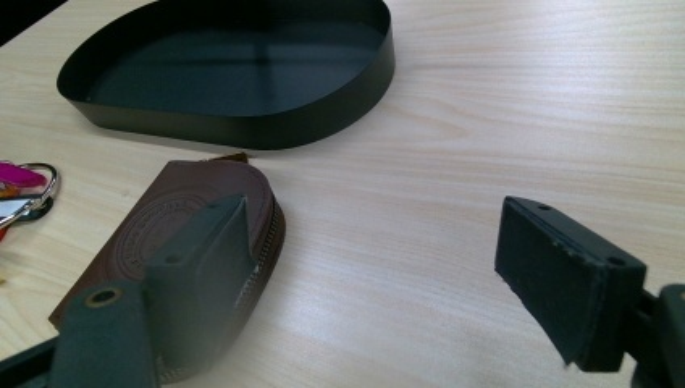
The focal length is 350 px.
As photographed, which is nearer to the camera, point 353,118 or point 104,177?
point 353,118

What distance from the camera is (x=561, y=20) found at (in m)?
0.242

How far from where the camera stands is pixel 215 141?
0.239m

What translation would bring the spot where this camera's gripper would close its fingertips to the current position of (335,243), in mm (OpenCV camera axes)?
(-12, 19, 66)

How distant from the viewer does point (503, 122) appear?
20.0 centimetres

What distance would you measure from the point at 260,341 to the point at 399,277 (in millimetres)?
69

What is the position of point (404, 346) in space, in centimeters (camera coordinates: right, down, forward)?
(2.5, 6.2, 14.2)

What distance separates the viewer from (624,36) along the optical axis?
8.61 inches

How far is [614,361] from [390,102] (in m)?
0.188

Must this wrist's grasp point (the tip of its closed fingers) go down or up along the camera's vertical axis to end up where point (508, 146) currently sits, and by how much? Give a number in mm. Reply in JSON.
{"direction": "up", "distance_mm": 32}

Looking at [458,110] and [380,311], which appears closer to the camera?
[380,311]

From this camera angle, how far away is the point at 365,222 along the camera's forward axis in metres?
0.181

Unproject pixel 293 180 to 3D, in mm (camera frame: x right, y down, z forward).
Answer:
(-29, -8, 209)

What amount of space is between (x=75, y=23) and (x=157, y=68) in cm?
24.1

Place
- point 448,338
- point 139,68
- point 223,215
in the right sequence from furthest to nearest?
point 139,68 → point 448,338 → point 223,215

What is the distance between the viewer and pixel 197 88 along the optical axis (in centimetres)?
29.1

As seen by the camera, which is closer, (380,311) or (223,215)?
(223,215)

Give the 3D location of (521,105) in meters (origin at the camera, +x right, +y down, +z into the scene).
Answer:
(0.105, -0.051, 0.204)

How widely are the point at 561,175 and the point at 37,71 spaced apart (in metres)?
0.513

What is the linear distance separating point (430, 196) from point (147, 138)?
216 millimetres

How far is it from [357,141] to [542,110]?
107 millimetres

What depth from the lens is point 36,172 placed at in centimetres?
27.4

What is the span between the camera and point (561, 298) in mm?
73

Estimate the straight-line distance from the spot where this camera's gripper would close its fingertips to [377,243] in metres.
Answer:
0.064

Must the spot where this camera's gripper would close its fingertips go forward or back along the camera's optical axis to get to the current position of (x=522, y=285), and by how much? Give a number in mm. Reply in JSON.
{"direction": "back", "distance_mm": 25}

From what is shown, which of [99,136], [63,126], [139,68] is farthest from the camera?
[139,68]

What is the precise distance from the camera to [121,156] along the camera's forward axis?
0.261 metres
